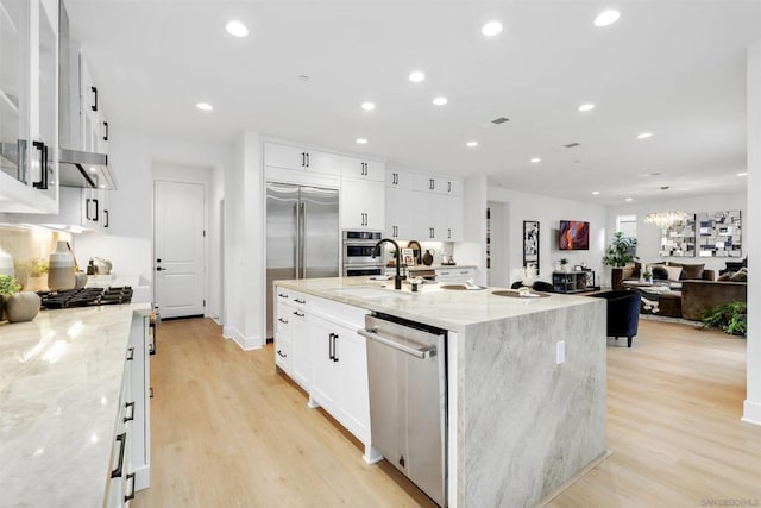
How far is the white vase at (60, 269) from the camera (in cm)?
237.3
